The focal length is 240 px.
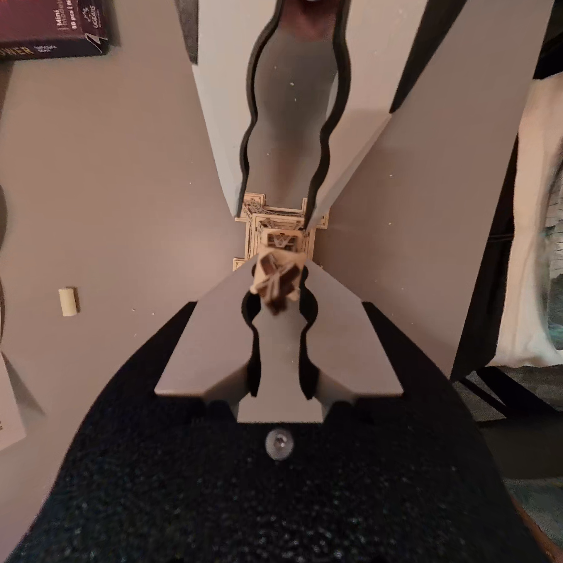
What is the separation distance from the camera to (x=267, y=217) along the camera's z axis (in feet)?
0.585

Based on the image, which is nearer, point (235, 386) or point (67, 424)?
point (235, 386)

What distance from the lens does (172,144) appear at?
19.9 cm

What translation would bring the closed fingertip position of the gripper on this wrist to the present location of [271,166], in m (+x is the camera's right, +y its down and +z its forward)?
(-0.009, -0.086, 0.053)

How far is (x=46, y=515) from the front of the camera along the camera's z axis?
0.143ft

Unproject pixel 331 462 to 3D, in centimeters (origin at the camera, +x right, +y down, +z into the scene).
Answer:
(1.0, 3.6, 4.7)

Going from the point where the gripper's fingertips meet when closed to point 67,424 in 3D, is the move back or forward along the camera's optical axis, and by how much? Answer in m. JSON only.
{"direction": "forward", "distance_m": 0.101}

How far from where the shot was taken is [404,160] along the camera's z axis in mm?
208

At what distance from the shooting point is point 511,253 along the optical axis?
27.8 centimetres

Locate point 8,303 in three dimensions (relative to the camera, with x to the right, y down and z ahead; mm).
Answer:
(-258, 21, 223)

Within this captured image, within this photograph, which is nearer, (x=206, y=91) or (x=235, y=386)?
(x=235, y=386)

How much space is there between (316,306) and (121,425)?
7.0cm

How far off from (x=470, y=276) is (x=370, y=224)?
116 mm

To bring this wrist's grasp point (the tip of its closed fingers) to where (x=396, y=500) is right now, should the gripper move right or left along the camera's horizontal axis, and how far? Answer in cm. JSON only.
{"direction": "right", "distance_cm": 2.1}

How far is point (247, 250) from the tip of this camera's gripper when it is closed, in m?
0.062

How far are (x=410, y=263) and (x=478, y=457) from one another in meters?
0.204

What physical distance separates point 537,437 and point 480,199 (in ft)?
1.125

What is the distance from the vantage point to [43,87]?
187mm

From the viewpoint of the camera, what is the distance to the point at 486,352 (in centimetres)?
31.8

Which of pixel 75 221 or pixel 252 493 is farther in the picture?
pixel 75 221

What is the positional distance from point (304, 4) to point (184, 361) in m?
0.161

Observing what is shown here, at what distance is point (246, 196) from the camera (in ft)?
0.677

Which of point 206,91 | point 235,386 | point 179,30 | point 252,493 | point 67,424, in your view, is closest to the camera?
point 252,493

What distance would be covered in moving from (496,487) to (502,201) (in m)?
0.333

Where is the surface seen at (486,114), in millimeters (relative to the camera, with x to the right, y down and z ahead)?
(175, -143, 202)

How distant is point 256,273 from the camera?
0.301ft

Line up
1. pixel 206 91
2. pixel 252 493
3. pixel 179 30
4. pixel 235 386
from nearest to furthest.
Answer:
pixel 252 493, pixel 235 386, pixel 206 91, pixel 179 30
